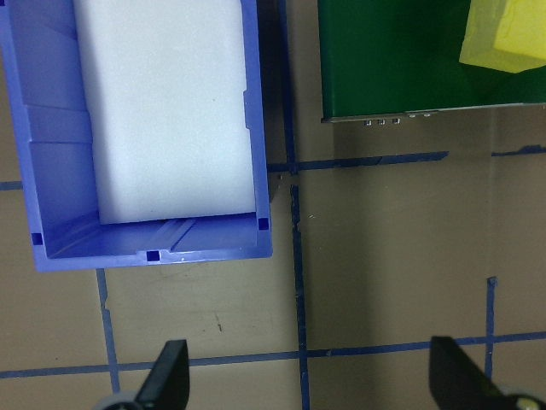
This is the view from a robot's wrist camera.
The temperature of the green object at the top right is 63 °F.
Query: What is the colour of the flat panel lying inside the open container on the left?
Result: The flat panel inside the container is white.
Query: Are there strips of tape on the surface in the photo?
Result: Yes, there are several strips of tape on the surface.
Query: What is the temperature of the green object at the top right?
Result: The temperature of the green object is 63 °F.
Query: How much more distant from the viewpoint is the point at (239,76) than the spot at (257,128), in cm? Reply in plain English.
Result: Roughly 9.3 cm farther from the camera.
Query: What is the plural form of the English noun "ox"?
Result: The plural form of "ox" is "oxen".
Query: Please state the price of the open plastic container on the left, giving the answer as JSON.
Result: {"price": null, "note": "The price of the container cannot be determined from the photo."}
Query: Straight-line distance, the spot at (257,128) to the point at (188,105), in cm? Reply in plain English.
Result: Best guess: 13.1 cm.
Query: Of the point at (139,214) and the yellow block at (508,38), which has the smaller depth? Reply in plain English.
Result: The nearer one is the yellow block at (508,38).
